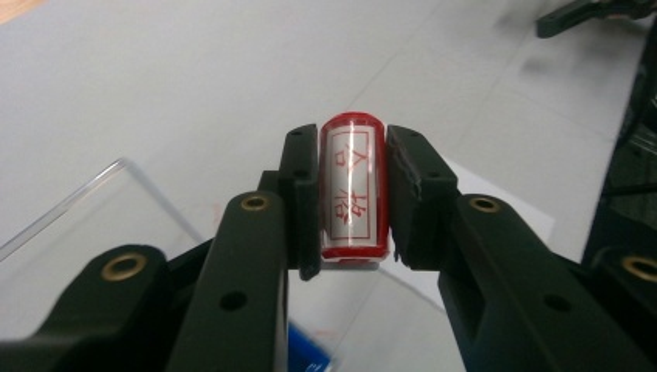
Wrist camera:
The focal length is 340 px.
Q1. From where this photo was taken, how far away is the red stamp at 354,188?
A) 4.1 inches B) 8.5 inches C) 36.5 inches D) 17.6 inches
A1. A

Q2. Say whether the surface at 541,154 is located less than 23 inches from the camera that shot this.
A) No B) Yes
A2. B

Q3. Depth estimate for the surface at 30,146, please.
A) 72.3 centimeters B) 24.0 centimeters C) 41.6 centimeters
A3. B

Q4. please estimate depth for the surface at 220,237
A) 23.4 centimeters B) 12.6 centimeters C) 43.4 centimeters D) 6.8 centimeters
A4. D

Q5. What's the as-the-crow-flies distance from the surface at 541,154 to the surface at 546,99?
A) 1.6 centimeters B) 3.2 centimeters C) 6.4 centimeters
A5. C

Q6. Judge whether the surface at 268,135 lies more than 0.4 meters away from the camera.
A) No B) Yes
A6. A

